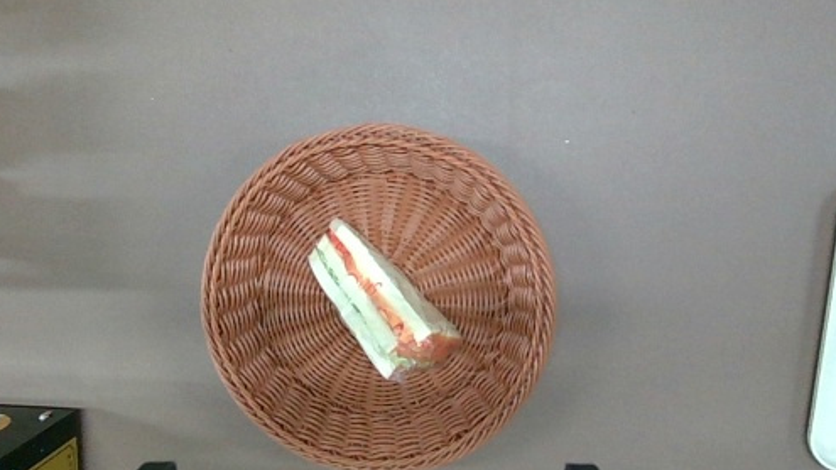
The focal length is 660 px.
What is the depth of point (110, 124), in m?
0.586
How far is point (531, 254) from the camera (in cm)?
53.2
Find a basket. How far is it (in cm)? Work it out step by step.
Location: (418, 195)
Opposite edges: (254, 174), (502, 423)
Size in the image = sqrt((502 - 254)**2 + (423 - 174)**2) = 351 px
True size ~ 29.2 cm
Depth = focal length * true size / size in the image = 660 * 29.2 / 351 = 54.9 cm
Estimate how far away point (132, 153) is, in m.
0.589
